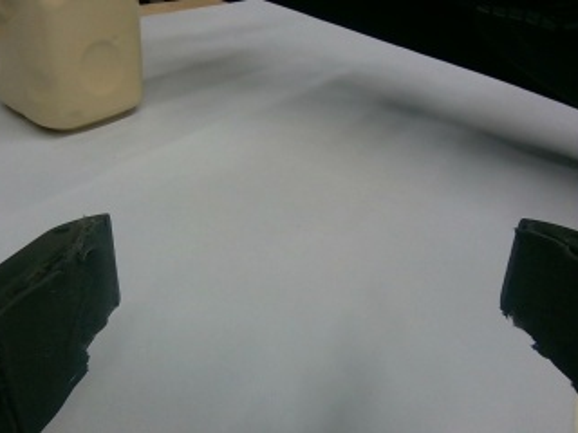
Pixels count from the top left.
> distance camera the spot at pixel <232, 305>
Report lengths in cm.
~17.8 centimetres.
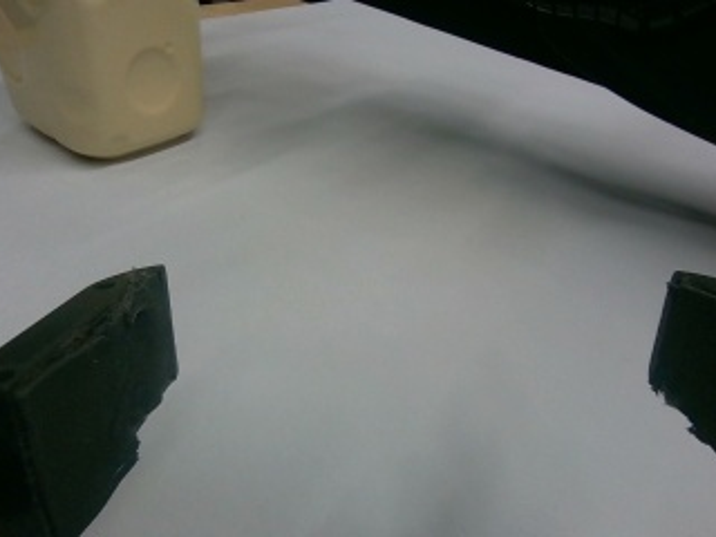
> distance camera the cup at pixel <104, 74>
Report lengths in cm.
~23.1 centimetres.
